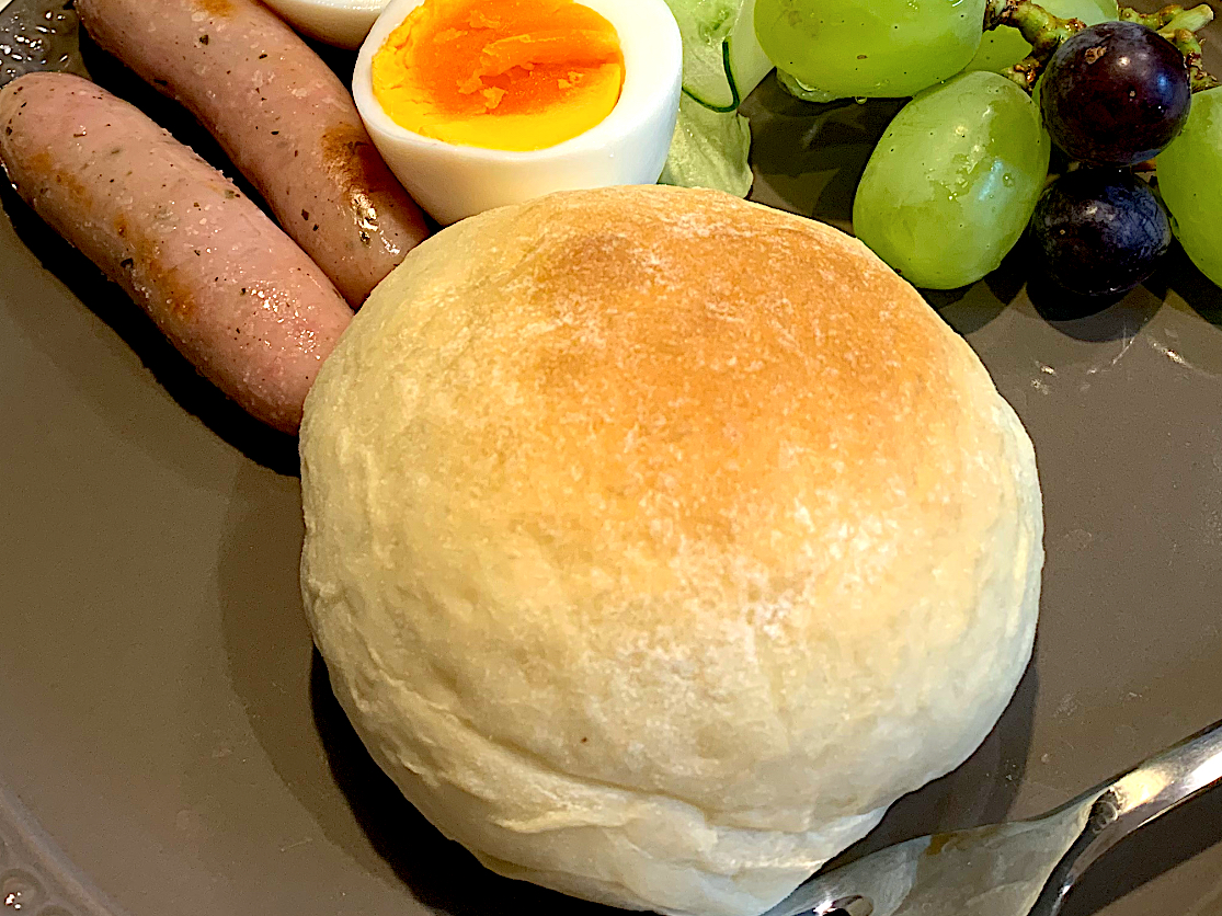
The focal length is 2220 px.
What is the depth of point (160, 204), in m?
0.302
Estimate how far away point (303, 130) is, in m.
0.313
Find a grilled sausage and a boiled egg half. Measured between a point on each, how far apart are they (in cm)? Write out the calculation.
Grilled sausage: at (255, 102), depth ≈ 31.6 cm
Boiled egg half: at (518, 81), depth ≈ 30.7 cm
Gap across the image ≈ 3.8 cm
Depth gap = 31.6 − 30.7 = 0.9 cm
Distance = √(gap across the image² + depth gap²) = √(3.8² + 0.9²) = 3.9 cm
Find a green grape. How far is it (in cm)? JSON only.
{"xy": [874, 10], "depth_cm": 29.9}
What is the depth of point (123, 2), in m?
0.322
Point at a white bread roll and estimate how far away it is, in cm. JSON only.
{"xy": [661, 542], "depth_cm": 24.6}
